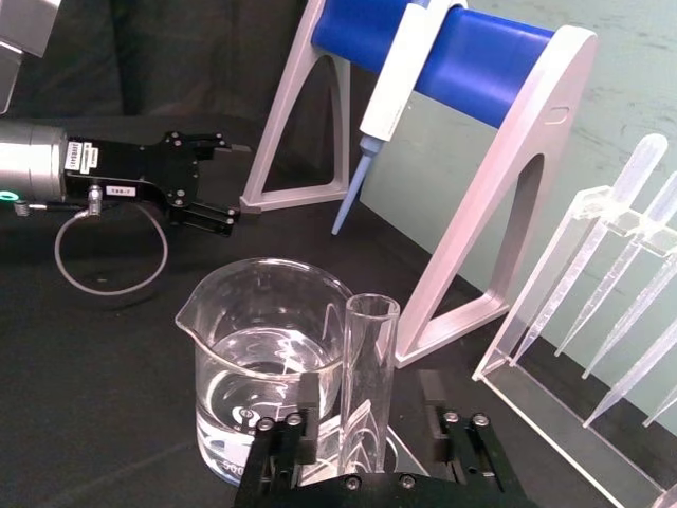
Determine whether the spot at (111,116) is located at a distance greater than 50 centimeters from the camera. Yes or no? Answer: yes
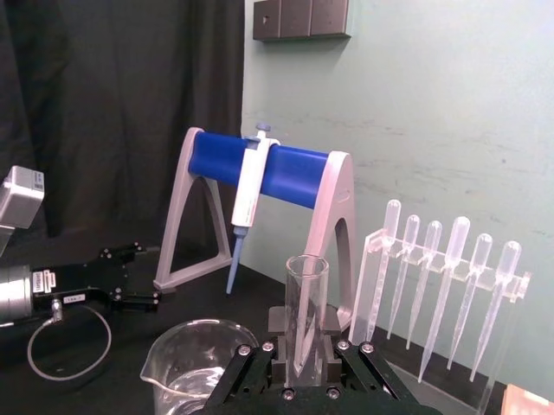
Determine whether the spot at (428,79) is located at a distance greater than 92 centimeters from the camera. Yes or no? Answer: no
